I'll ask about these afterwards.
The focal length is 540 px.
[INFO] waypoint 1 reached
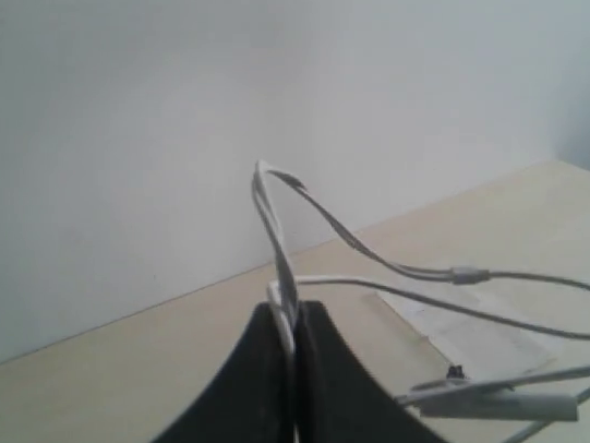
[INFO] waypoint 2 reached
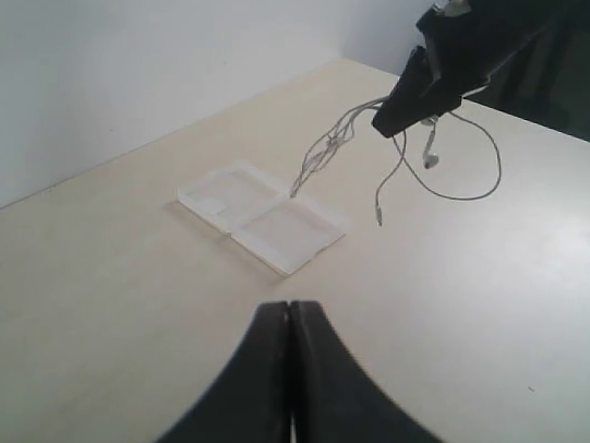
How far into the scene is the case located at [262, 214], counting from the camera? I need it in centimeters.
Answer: approximately 64.4 cm
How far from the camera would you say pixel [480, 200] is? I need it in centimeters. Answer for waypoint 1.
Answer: approximately 90.4 cm
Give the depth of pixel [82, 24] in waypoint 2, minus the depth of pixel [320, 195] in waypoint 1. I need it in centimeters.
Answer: -15.7 cm
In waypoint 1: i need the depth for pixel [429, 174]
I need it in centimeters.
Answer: approximately 85.3 cm
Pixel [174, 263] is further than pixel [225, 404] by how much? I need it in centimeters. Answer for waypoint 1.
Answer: approximately 58.5 cm
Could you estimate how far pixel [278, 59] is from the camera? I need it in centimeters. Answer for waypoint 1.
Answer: approximately 60.7 cm
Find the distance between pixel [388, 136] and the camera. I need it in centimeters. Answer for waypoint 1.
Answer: approximately 76.3 cm
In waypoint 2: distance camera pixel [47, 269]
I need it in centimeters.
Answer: approximately 55.5 cm
